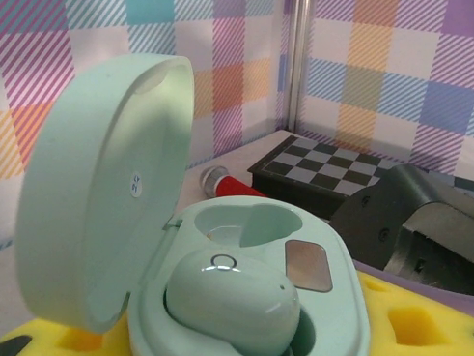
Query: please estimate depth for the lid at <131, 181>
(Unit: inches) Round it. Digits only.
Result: 3
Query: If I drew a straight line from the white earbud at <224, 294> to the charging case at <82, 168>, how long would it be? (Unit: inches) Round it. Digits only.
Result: 1
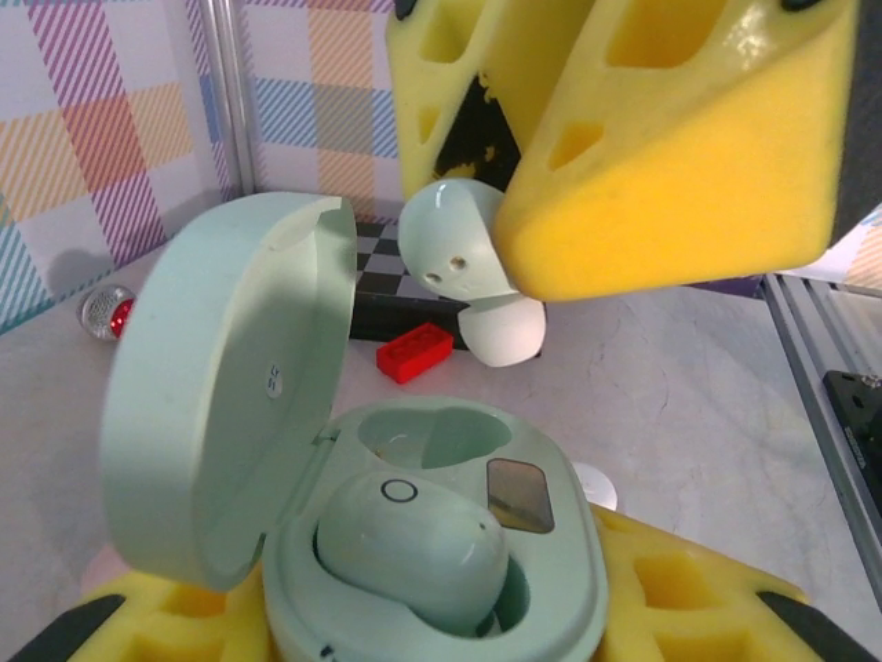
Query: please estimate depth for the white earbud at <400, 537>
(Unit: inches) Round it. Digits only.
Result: 2
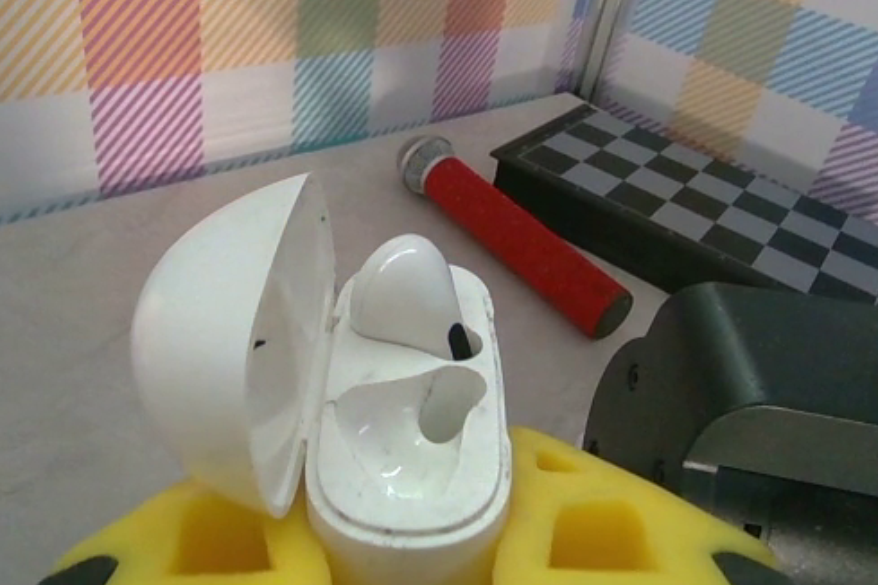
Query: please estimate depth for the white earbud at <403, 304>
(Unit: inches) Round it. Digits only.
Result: 3
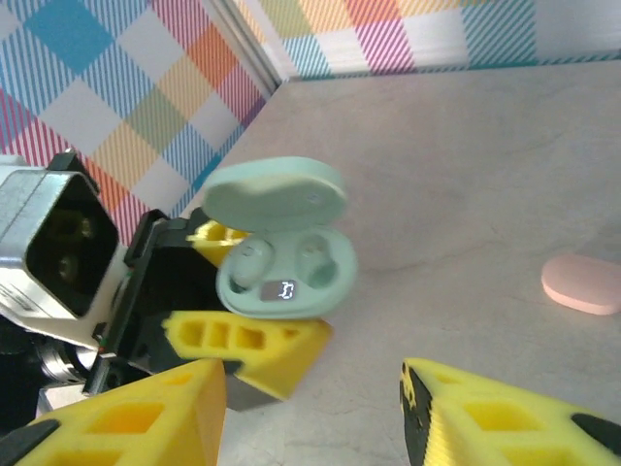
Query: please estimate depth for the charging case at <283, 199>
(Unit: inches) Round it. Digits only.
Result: 6
